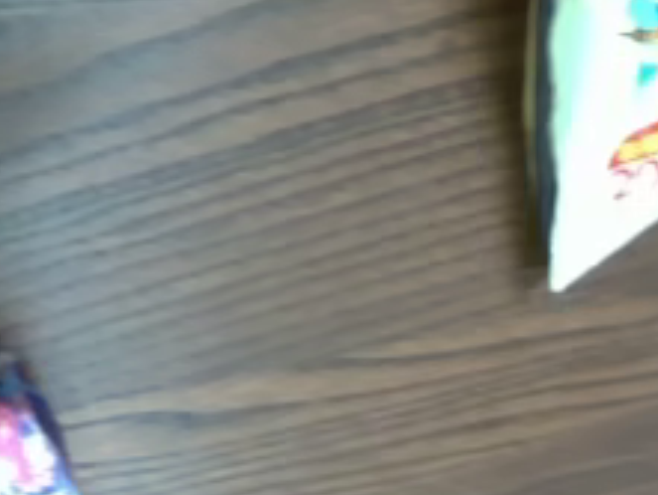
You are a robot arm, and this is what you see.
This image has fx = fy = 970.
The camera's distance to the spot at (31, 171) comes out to 0.260 metres.
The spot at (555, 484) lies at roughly 0.400 metres from the camera.
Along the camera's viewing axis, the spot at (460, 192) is 0.331 metres out.
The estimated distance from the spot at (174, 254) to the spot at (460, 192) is 0.101 metres.
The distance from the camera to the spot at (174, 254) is 0.290 metres.
